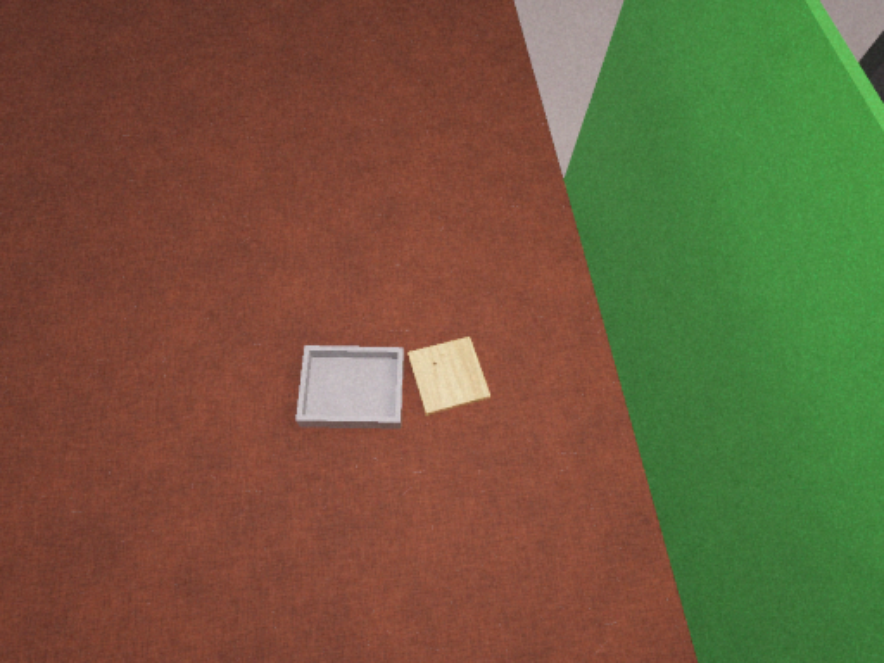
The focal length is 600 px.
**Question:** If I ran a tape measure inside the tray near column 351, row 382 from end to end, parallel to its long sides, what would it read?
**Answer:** 0.11 m

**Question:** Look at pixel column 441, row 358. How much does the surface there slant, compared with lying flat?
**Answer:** 0 deg

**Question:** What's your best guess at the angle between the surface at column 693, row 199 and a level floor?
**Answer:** 90 deg

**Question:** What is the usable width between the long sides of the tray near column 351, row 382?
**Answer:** 0.08 m

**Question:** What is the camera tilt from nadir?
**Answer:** 26 deg

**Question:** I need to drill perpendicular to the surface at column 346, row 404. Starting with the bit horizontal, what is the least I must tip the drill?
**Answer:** 90 deg

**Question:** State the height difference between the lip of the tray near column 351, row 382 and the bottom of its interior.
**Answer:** 0.02 m

